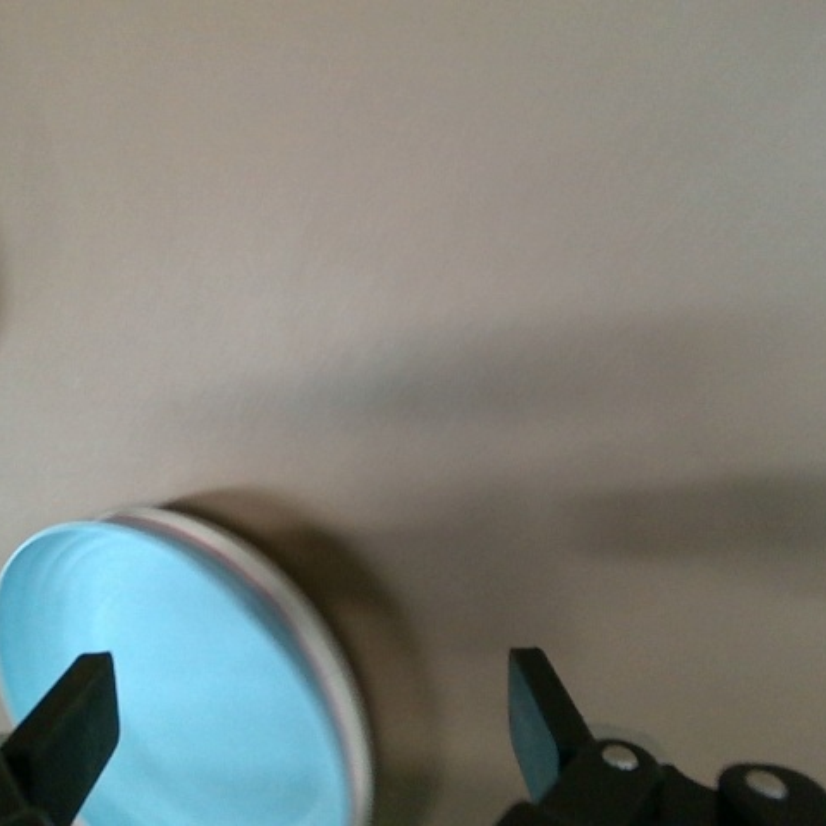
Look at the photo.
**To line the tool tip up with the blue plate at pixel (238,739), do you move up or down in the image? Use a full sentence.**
To line up on the blue plate at pixel (238,739), the camera view shows the gripper should go down.

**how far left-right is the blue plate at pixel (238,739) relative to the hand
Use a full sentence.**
Measured sideways from the fingers, the position of the blue plate at pixel (238,739) is 43mm left.

